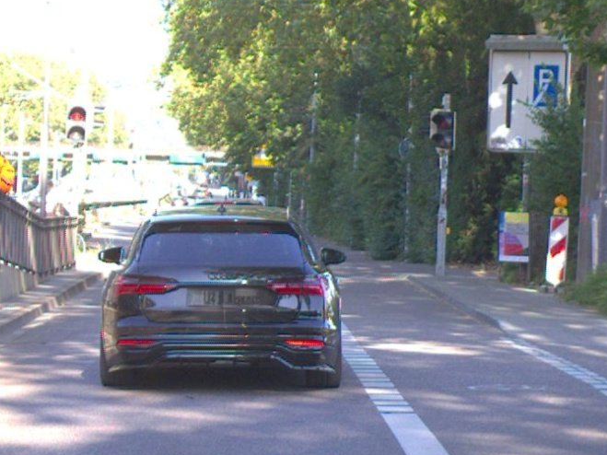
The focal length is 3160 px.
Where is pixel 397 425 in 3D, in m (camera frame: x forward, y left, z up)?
(20.45, -0.61, -1.27)

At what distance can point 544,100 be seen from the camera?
181 ft

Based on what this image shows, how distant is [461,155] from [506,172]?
334 cm

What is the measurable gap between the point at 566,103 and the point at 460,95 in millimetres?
14567

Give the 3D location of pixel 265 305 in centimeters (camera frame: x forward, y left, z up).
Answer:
(2317, 28, -57)

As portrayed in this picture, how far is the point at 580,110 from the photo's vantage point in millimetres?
54443

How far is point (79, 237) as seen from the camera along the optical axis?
52.2 m

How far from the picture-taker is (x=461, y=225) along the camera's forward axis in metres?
69.9

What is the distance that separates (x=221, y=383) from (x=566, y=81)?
3099 cm

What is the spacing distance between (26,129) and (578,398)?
60.1 feet

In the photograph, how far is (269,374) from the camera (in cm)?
2569

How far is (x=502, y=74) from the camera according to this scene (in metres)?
64.8

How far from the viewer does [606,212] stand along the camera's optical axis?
177 feet

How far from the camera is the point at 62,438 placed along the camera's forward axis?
18847 millimetres

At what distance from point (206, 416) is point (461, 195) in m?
49.2

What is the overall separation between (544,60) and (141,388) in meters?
32.2

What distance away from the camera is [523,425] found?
20453 millimetres

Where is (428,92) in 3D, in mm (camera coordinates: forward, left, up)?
(71259, -2820, 3017)
